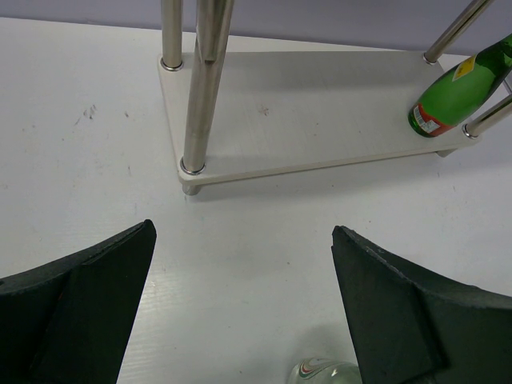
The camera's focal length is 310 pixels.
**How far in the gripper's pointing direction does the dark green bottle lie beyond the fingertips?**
Along the gripper's pointing direction, the dark green bottle lies ahead of the fingertips by 28.6 centimeters.

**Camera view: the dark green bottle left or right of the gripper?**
To line up with the dark green bottle, the gripper must shift right.

